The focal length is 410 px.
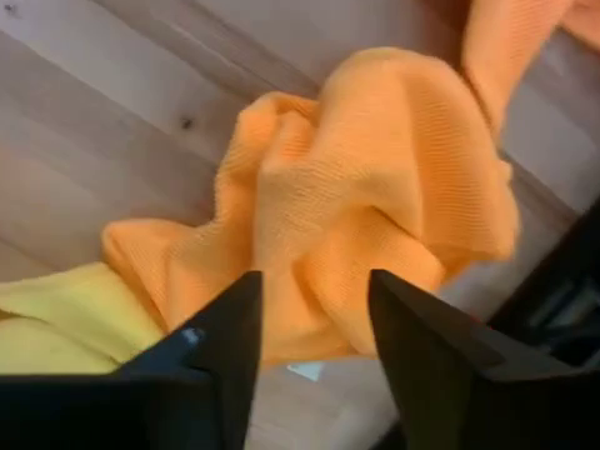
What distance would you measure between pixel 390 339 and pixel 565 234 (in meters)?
0.189

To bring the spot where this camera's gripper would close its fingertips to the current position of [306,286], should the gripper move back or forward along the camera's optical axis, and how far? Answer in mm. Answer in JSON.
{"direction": "forward", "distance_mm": 56}

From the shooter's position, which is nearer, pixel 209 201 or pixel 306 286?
pixel 306 286

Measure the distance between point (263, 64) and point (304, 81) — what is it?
0.80 inches

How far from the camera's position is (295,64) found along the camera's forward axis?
0.607 ft

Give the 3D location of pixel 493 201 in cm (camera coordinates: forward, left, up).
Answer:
(16.1, -7.5, 0.9)

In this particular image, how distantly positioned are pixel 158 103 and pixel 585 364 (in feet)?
0.893

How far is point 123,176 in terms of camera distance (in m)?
0.194

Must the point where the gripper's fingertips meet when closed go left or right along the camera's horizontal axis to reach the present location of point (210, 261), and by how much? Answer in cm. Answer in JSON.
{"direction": "left", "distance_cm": 4.6}

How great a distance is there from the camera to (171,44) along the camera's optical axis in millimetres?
177

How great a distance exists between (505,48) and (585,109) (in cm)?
7.2

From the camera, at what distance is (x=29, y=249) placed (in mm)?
202

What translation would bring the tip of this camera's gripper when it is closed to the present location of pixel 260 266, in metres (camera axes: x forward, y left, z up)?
(0.042, 0.022, 0.002)

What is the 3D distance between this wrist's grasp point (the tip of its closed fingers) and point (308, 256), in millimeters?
46

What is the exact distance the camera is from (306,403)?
25.7 centimetres

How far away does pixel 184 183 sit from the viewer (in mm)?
199

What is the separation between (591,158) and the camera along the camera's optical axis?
0.709 ft

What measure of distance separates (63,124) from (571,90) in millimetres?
245

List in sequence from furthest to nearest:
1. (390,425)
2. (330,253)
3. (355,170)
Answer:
(390,425)
(330,253)
(355,170)

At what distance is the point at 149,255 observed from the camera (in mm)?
186

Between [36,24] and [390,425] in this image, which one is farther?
[390,425]

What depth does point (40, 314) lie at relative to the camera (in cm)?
18.6

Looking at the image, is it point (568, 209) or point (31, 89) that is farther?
point (568, 209)

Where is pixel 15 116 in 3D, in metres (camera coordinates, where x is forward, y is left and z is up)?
(0.179, 0.129, 0.049)

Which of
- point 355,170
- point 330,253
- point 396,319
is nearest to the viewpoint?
point 396,319

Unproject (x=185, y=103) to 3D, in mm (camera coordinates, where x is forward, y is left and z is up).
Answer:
(186, 53, 56)

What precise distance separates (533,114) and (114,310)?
22.3cm
